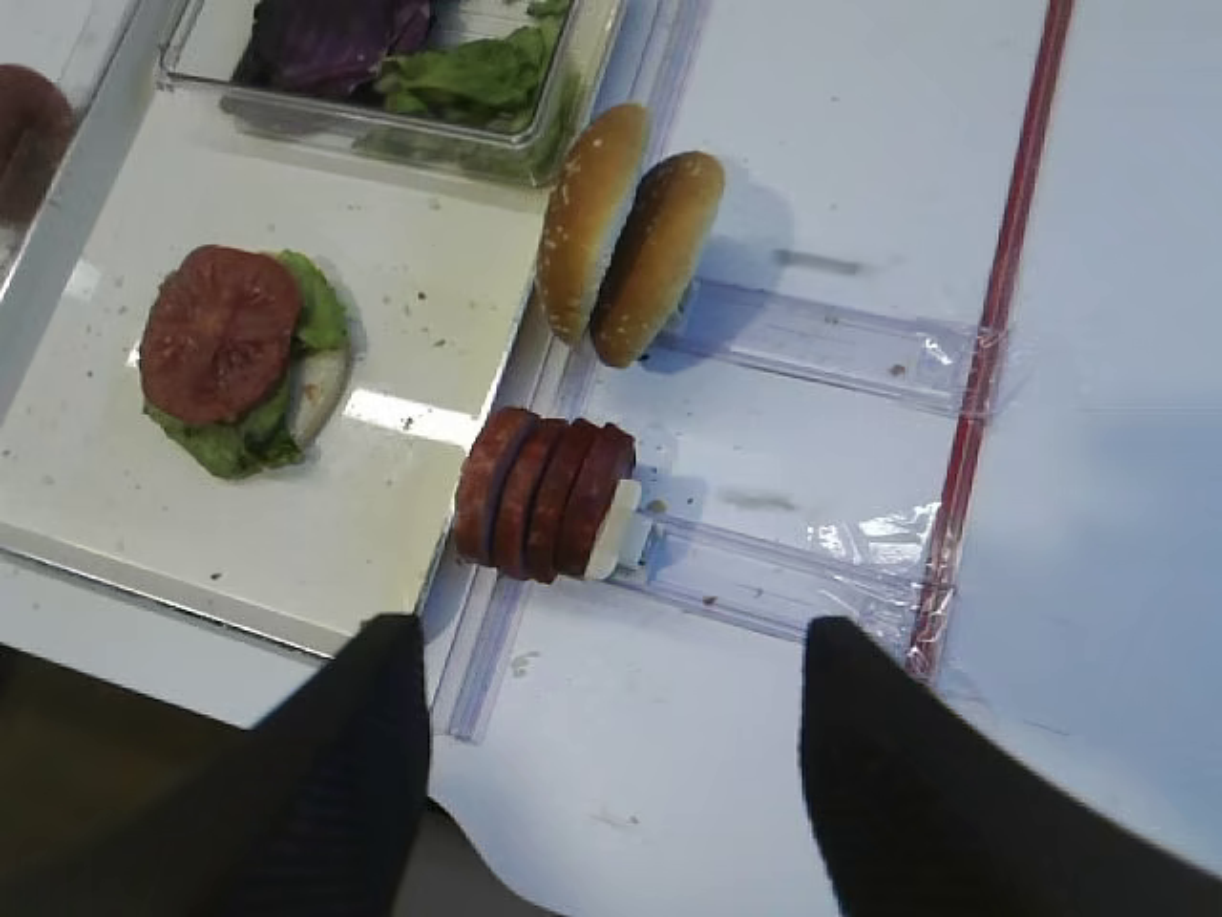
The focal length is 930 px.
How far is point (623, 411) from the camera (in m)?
0.408
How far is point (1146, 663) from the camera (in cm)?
34.8
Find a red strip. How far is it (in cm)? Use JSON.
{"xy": [999, 300], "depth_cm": 39.5}
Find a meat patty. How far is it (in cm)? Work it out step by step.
Pixel: (222, 319)
Opposite edges: (197, 425), (238, 250)
Apparent size = √((238 − 197)² + (425 − 250)²) = 180 px
True size ≈ 8.0 cm
Depth = focal length × true size / apparent size = 930 × 8.0 / 180 = 41.3 cm
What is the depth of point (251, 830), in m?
0.073
